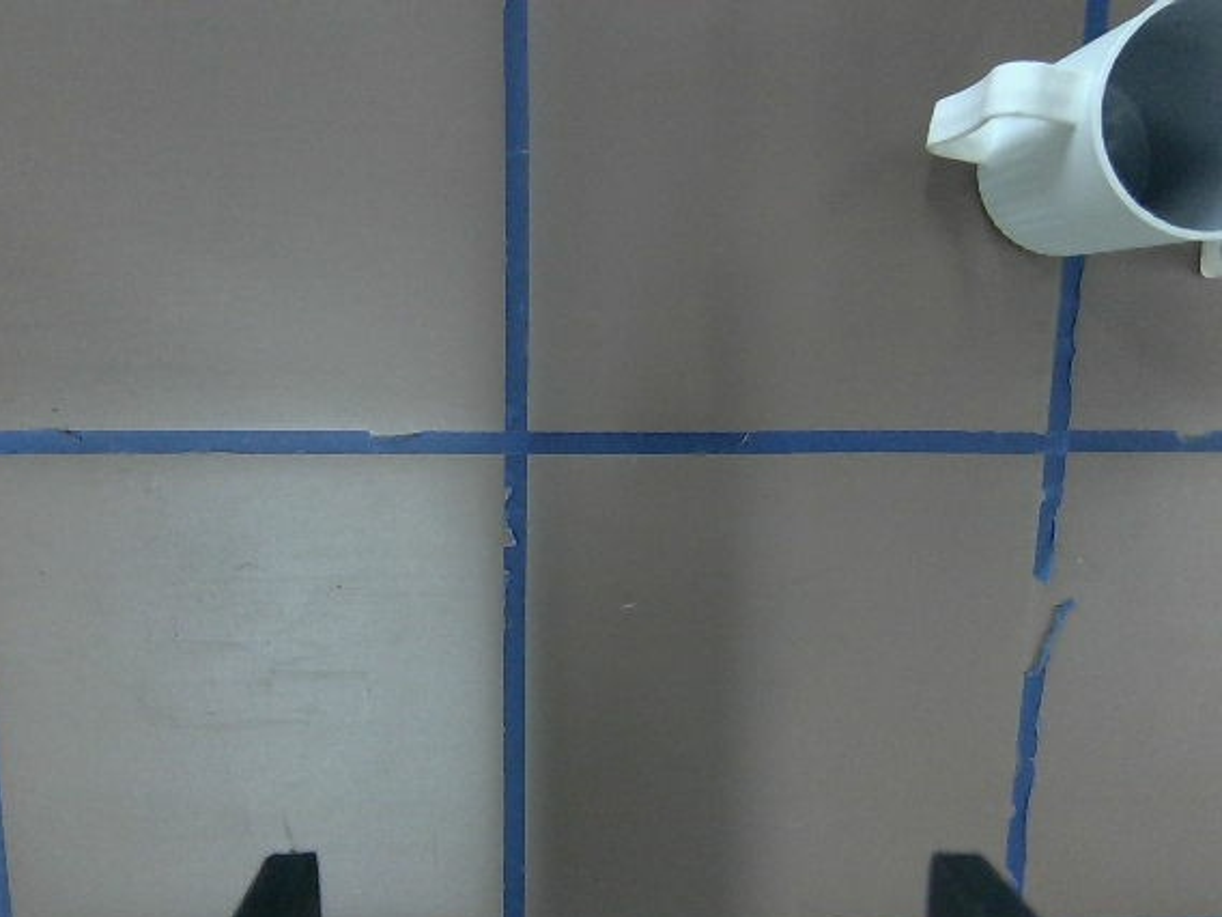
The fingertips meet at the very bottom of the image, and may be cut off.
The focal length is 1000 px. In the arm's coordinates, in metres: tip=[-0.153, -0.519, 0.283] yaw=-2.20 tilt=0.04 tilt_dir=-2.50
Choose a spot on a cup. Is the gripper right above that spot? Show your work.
Cup: pixel (1096, 149)
Spot straight below the gripper: (549, 570)
Error right in the image ≈ 0.178 m
Error up in the image ≈ 0.154 m
Image right, in the arm's axes = (cos(yaw), sin(yaw)) = (cos(-2.20), sin(-2.20)) = (-0.589, -0.808)
Image up, in the arm's axes = (-sin(yaw), cos(yaw)) = (0.808, -0.589)
Move = error right × image right + error up × image up = 0.178 × (-0.589, -0.808) + 0.154 × (0.808, -0.589) = (0.020, -0.235) m
Target = tip + move = (-0.153, -0.519) + (0.020, -0.235) = (-0.133, -0.754) m
Distance to move = √(0.020² + (-0.235)²) = 0.236 m
Lined up (within 0.02 m)? 0.236 ≥ 0.02, so no
